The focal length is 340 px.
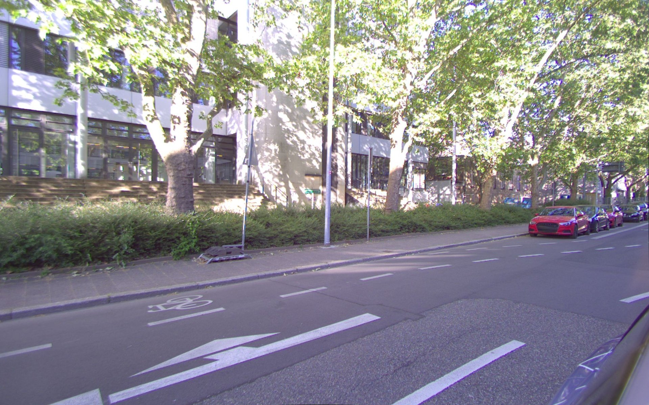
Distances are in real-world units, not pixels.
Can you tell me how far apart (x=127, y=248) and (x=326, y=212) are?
5535 millimetres

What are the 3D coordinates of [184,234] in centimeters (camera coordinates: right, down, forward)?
(-325, 84, 805)

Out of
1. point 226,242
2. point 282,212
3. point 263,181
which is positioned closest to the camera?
point 226,242

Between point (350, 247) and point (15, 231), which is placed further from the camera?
point (350, 247)

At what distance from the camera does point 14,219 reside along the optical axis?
20.9 feet

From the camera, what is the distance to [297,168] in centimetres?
1991

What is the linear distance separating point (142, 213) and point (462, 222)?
14.2 meters

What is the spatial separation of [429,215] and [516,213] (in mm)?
9757

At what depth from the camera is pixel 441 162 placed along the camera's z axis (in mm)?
43813

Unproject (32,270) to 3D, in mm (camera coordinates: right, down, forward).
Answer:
(-5269, 1277, 6158)

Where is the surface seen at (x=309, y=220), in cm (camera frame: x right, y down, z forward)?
(-37, 72, 1131)

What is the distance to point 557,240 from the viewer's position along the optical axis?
1341 centimetres

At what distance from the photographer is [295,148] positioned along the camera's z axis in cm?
1981

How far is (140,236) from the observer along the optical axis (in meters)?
7.41

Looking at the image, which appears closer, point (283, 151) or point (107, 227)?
point (107, 227)

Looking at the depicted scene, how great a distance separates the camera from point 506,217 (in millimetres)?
19855

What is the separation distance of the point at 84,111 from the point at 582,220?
24.6 metres

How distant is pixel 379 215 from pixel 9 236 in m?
10.8

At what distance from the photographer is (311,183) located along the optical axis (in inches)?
809

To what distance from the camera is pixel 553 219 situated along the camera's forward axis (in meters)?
14.9

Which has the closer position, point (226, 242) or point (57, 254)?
point (57, 254)

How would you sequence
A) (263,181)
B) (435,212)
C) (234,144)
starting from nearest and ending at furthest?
1. (435,212)
2. (263,181)
3. (234,144)

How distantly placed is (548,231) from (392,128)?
8.41m
